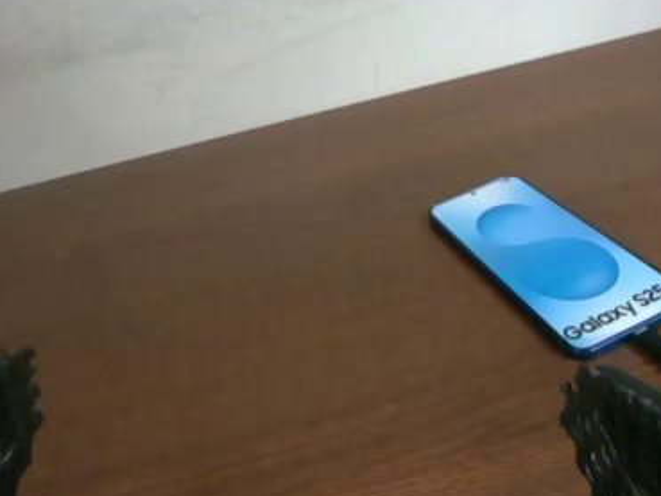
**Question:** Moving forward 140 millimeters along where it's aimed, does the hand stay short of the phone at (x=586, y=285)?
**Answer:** Yes.

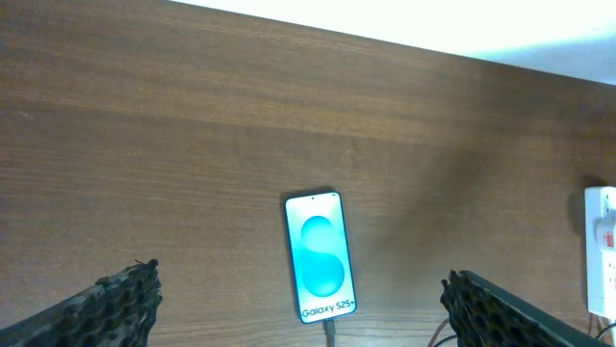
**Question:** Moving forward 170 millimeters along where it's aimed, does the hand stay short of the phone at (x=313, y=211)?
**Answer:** Yes.

